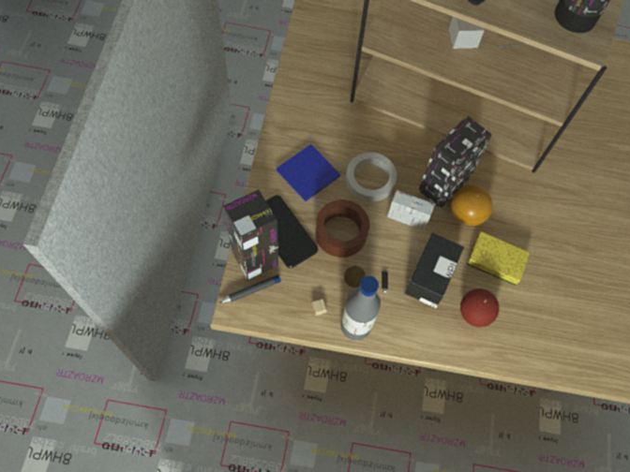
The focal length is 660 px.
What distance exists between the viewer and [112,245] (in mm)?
1313

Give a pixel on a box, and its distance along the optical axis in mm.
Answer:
[252, 233], 1117 mm

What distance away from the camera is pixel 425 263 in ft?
4.096

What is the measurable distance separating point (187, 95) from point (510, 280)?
896mm

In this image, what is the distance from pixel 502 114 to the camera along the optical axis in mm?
1466

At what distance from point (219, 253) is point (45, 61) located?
0.930 meters

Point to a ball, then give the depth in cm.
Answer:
(353,275), 126.1 cm

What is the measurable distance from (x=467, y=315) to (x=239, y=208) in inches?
18.58

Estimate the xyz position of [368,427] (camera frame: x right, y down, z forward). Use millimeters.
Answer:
(150, 532, 1821)

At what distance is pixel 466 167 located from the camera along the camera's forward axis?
1.266 meters

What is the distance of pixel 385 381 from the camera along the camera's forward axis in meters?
1.875

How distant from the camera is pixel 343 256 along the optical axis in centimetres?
131.5

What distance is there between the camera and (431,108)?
146.5 cm

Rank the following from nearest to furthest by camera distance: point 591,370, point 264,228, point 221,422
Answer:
point 264,228, point 591,370, point 221,422

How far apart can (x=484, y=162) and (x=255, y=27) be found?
1263 millimetres

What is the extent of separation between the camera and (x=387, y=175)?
55.07 inches

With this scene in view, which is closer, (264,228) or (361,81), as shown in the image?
(264,228)

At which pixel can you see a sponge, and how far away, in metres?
(498, 258), 1.303 metres

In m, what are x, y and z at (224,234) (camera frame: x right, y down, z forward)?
(-0.277, -0.004, 2.044)

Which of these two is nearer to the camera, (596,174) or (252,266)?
(252,266)
